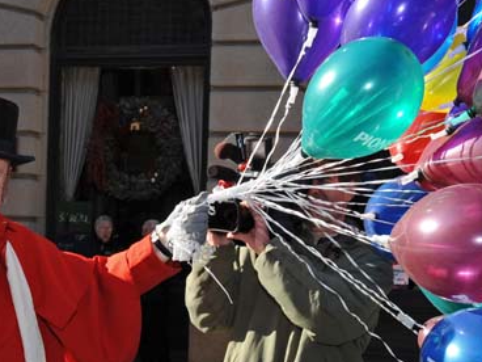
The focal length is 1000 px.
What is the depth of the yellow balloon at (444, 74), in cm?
336.7
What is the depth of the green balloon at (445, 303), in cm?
302.7
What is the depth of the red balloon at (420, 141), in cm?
328.5
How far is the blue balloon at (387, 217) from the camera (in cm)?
325.7
